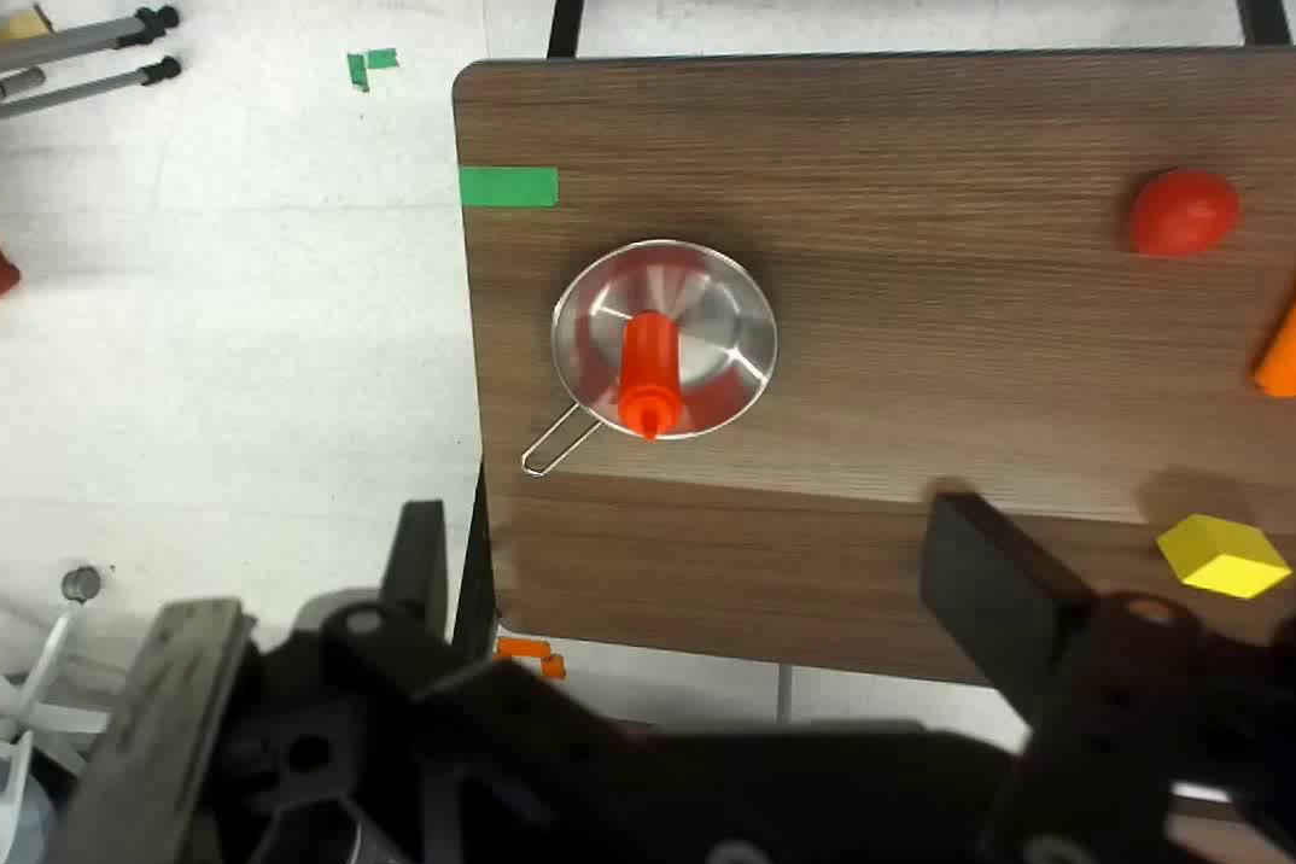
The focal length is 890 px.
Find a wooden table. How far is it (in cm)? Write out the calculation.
Position in the image: (881, 398)
Endpoints: (478, 375), (1252, 362)
Apparent size = √((1252 − 478)² + (375 − 362)²) = 774 px
Actual size ≈ 45.9 cm
Distance = focal length × actual size ÷ apparent size = 890 × 45.9 ÷ 774 = 52.8 cm
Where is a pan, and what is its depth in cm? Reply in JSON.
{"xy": [718, 320], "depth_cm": 54.8}
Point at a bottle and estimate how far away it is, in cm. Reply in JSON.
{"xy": [649, 369], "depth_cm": 50.1}
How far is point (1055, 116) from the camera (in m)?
0.455
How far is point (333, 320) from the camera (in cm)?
143.6
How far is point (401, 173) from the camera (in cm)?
126.7
